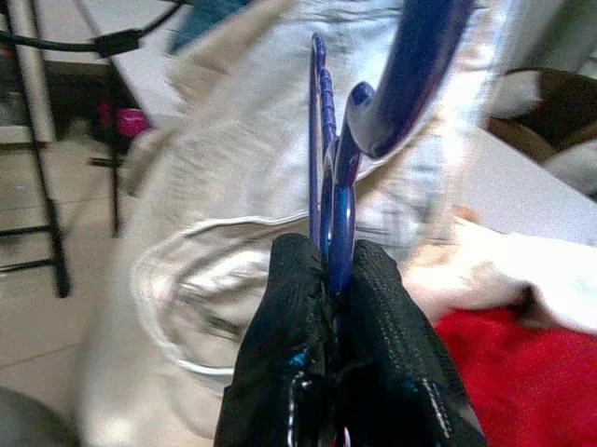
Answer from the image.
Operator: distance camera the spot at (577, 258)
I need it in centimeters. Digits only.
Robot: 32.6
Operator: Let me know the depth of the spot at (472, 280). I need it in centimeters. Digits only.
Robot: 33.5
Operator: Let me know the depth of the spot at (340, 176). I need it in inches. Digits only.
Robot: 3.3
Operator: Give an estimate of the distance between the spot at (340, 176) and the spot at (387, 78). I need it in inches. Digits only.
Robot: 1.3
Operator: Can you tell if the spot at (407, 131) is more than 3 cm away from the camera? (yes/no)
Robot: yes
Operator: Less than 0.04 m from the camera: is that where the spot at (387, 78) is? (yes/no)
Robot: no
